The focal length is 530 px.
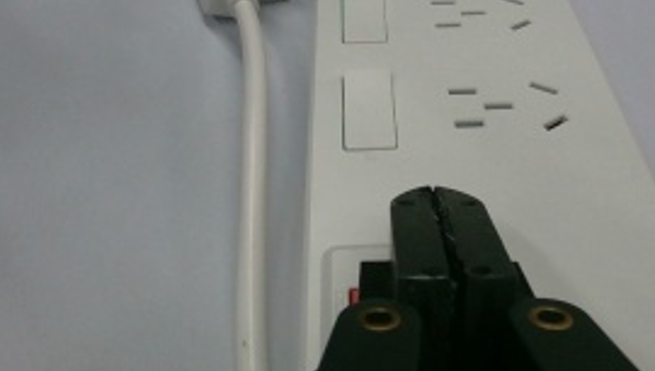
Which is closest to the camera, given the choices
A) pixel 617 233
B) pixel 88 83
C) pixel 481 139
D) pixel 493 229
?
pixel 493 229

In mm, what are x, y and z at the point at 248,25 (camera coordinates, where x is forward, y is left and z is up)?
(178, 25, 52)

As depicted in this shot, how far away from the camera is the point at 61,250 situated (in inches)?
5.96

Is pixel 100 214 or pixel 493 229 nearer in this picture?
pixel 493 229

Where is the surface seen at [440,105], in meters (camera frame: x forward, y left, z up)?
(0.141, -0.031, 0.022)

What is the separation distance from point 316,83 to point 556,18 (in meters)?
0.08

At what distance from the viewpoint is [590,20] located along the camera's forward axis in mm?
201

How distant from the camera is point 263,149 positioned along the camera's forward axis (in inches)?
5.82

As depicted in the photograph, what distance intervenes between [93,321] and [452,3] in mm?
141

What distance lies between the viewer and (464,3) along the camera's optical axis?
6.69 inches

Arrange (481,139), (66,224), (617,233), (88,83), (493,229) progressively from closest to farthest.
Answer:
(493,229) < (617,233) < (481,139) < (66,224) < (88,83)

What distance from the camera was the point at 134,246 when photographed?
5.92 inches

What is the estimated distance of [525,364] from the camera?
6.2cm

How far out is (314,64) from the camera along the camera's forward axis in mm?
157

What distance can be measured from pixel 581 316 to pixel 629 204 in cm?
6.2

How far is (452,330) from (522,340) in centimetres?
1.4

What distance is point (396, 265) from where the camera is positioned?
0.257ft

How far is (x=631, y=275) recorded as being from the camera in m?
0.10

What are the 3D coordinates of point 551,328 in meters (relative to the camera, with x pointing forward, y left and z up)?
(0.065, -0.029, -0.019)

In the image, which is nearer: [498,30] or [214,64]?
[498,30]

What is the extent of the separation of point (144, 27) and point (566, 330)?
0.20 metres

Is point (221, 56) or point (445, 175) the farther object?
point (221, 56)

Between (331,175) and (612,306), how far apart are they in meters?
0.07
